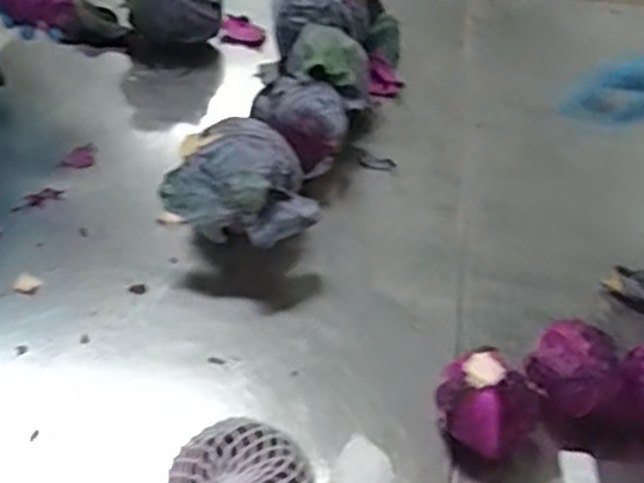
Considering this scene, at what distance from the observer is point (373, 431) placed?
2.545 feet

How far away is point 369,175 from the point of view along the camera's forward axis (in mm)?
1114

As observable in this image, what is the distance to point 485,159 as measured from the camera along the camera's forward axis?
1.195 meters

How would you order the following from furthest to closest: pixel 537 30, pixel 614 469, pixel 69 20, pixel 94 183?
pixel 537 30 → pixel 69 20 → pixel 94 183 → pixel 614 469

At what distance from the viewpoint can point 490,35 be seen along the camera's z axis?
154.4cm

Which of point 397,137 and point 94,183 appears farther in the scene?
point 397,137

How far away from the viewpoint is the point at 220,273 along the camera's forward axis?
92.8cm

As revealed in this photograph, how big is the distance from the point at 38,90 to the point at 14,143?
15.9cm

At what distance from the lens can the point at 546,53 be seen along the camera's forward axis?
1.462 meters

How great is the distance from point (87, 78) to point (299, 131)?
1.483ft

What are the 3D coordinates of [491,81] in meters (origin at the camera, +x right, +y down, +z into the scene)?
(0.297, -0.281, 1.374)

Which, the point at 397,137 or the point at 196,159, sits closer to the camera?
the point at 196,159

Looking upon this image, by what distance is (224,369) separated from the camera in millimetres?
805

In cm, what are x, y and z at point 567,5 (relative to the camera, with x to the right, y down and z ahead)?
(52.2, -50.6, 168.9)

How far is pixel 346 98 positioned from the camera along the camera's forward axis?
1136mm

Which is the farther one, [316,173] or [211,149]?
[316,173]

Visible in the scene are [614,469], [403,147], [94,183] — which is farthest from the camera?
[403,147]

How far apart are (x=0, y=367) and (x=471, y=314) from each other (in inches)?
20.94

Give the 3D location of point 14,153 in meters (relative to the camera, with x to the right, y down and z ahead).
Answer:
(-0.450, -0.130, 1.076)

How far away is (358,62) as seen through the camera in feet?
3.963

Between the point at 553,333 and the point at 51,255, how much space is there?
0.584 metres

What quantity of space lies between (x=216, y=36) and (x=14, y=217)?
0.595m

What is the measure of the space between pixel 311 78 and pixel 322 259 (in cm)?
27.7
